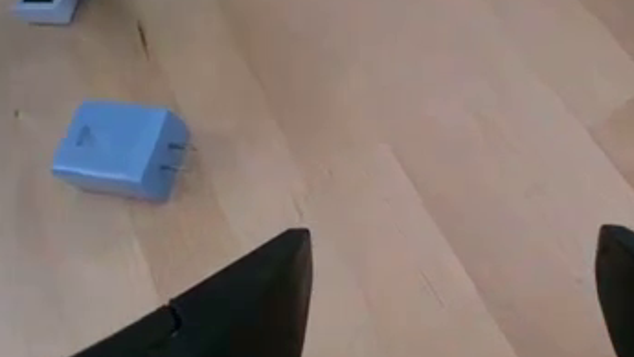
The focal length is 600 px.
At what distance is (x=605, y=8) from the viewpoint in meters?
0.319

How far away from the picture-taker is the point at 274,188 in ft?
1.077

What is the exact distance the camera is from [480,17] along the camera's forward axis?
1.108 feet

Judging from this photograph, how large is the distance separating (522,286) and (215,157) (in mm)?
179

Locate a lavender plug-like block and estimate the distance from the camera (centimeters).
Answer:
(120, 146), 32.9 centimeters

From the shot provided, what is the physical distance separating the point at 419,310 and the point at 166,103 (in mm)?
193

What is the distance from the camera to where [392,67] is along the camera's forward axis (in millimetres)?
340

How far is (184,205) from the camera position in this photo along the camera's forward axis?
0.338 meters

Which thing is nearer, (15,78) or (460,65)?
(460,65)

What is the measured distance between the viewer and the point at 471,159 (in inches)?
12.02

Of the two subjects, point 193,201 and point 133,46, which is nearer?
point 193,201

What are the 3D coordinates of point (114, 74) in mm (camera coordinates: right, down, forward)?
(-123, -64, 387)

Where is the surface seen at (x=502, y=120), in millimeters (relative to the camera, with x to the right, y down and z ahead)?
(100, -31, 309)

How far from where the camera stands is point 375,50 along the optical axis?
0.346 meters

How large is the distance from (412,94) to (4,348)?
0.249 meters

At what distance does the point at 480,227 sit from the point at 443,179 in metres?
0.032

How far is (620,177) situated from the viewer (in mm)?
281
